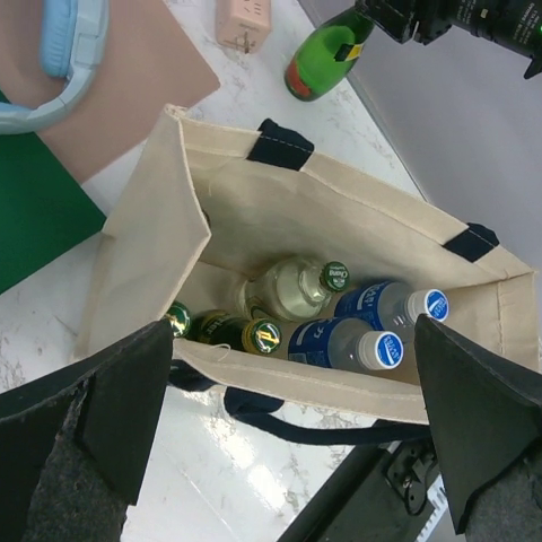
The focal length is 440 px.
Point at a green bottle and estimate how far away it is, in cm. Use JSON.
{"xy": [329, 53], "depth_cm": 53.1}
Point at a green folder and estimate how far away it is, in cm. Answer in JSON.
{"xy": [8, 209], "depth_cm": 39.3}
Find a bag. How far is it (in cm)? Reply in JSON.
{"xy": [276, 198], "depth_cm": 34.2}
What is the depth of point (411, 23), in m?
0.44
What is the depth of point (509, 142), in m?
0.64
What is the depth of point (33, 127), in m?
0.40
